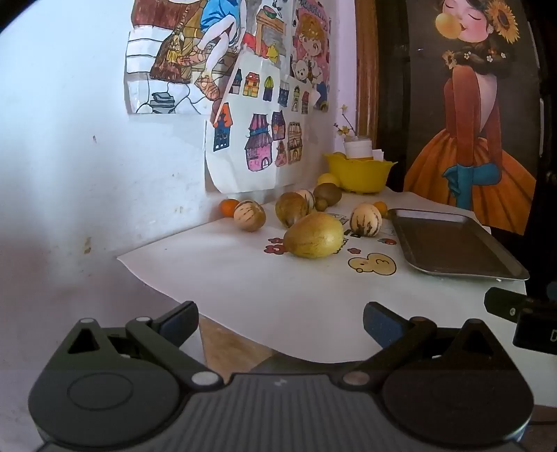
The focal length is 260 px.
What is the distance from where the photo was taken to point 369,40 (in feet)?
2.114

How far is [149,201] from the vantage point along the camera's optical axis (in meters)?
0.312

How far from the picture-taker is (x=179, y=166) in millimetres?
342

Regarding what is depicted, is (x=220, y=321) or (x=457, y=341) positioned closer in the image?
(x=457, y=341)

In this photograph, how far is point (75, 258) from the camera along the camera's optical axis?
0.231 m

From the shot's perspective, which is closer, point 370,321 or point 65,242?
point 370,321

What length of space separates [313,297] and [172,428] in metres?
0.212

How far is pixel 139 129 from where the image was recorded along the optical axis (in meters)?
0.267

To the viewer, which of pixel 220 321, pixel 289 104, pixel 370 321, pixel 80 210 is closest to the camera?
pixel 370 321

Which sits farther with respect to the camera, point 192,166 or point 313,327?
point 192,166

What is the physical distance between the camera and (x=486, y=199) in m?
0.790

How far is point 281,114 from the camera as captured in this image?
20.19 inches

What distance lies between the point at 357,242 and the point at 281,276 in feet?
0.509

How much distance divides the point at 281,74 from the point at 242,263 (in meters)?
0.424

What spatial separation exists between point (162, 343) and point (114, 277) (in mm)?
273

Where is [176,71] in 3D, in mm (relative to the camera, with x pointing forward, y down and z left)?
(280, -235, 144)

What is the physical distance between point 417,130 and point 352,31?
1.523ft

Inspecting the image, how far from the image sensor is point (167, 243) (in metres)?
0.323

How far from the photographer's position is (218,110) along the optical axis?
35.6 cm

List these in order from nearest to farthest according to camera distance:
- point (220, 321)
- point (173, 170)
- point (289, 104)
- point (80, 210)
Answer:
1. point (220, 321)
2. point (80, 210)
3. point (173, 170)
4. point (289, 104)

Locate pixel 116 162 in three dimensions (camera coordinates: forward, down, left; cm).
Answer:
(25.4, -9.4, 19.6)

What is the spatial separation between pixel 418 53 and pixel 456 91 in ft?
0.719

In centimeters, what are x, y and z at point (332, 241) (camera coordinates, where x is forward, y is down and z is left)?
(30.5, 0.0, -6.3)
